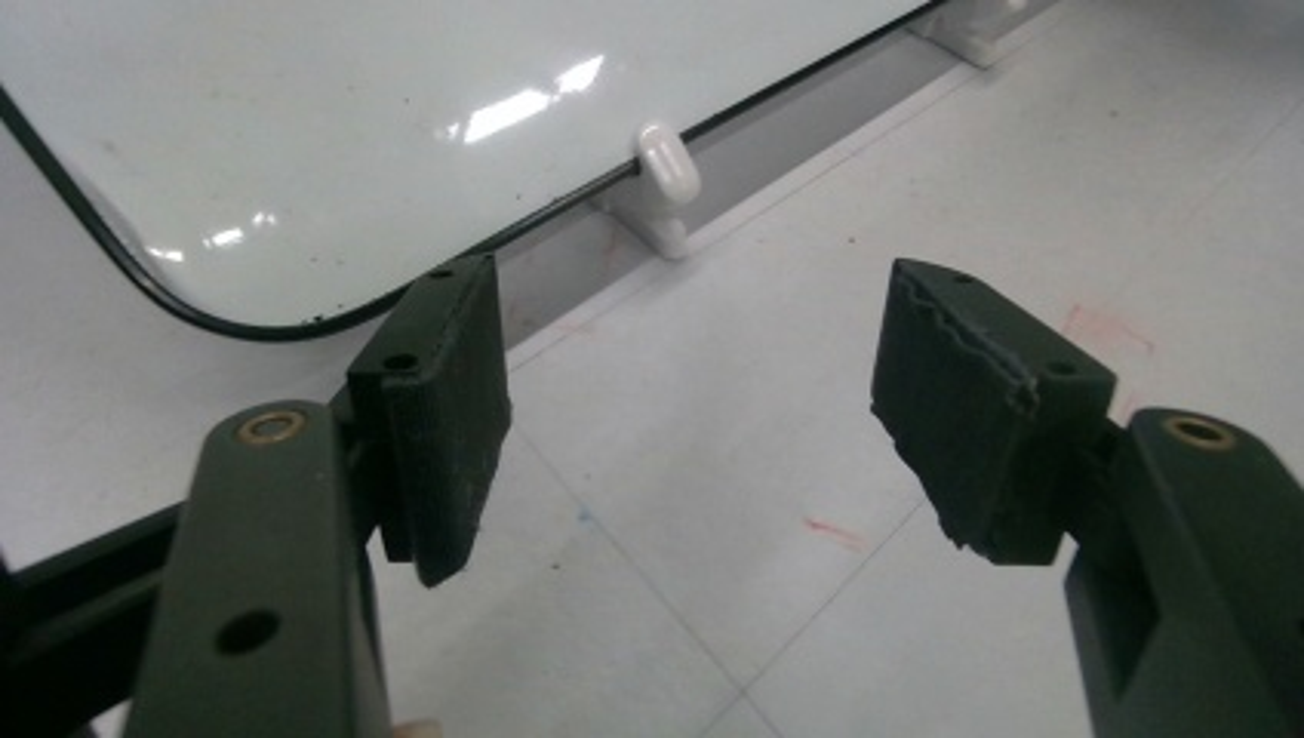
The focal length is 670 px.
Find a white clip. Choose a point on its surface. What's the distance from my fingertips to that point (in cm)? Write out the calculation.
Where the fingertips would meet: at (681, 340), depth ≈ 10.8 cm
White clip: at (644, 207), depth ≈ 18.5 cm
Forward = object depth − fingertip depth = 18.5 − 10.8 = 7.7 cm
Right of the fingertips ≈ -0.7 cm
Down from the fingertips ≈ -4.0 cm
Straight-line distance = √(forward² + right² + down²) = √(7.7² + (-0.7)² + (-4.0)²) = 8.7 cm
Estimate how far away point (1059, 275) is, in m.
0.207
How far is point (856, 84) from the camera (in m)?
0.254
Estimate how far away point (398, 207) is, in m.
0.145
